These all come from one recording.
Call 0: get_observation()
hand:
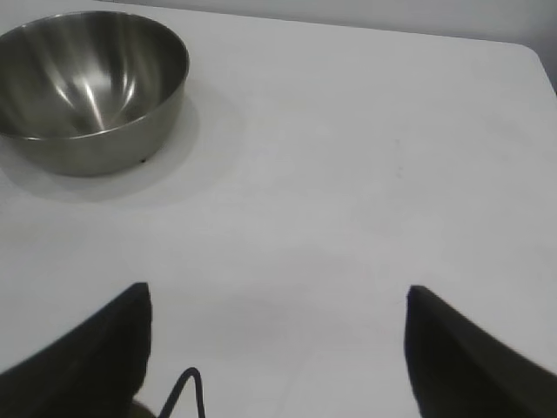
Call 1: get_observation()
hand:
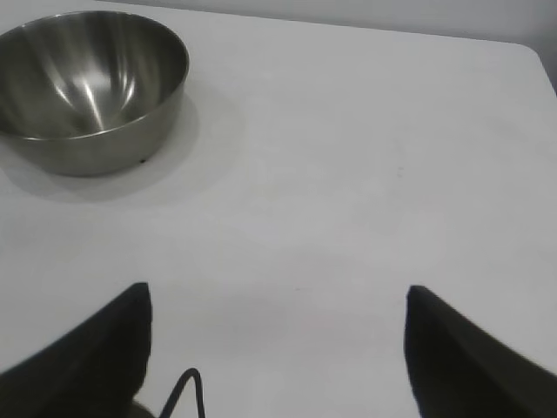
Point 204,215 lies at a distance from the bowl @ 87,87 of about 0.21 m.
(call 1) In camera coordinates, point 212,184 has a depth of 0.41 m.
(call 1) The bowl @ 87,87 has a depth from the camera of 0.47 m.
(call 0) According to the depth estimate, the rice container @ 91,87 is 0.47 m from the camera.
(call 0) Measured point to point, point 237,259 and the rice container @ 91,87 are 0.26 m apart.
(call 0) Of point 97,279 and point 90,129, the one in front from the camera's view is point 97,279.
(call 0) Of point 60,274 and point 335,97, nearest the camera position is point 60,274.
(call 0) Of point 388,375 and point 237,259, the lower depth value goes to point 388,375.
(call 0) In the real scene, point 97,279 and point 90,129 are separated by 0.18 m, point to point.
